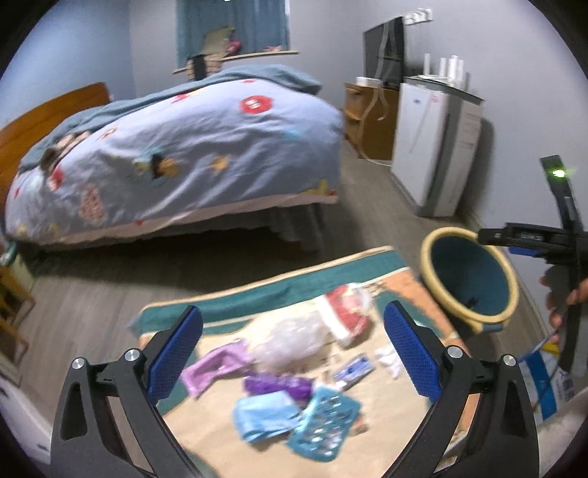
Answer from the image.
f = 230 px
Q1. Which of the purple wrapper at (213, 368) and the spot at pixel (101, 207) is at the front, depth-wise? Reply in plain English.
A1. The purple wrapper at (213, 368) is in front.

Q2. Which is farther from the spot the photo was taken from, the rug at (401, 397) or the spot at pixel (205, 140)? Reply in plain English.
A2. The spot at pixel (205, 140) is the more distant one.

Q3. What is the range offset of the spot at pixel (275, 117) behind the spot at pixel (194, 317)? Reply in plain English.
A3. It's 34.4 centimetres farther away.

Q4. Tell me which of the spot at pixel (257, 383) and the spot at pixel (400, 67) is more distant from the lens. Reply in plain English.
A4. That would be the spot at pixel (400, 67).

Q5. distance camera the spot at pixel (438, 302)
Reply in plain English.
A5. 33.6 centimetres.

